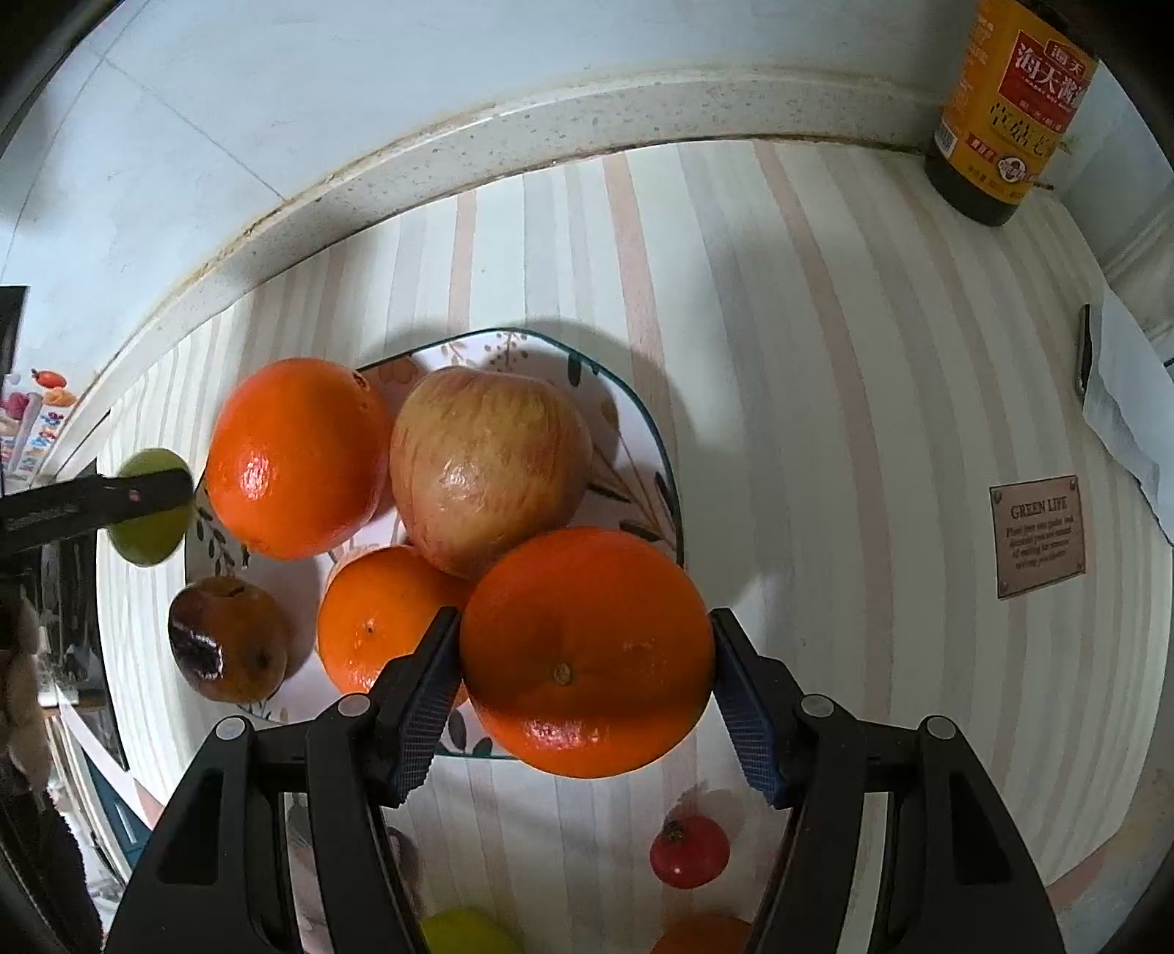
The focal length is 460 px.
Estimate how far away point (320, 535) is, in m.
0.142
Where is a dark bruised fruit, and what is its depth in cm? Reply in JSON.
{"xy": [224, 639], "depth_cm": 13.9}
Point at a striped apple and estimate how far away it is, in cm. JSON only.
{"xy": [489, 467], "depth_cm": 11.4}
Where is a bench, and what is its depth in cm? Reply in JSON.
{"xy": [844, 368], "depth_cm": 15.9}
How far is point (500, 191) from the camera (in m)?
0.207
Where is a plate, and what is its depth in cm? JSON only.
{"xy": [646, 448], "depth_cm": 14.5}
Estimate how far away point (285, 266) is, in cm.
23.9
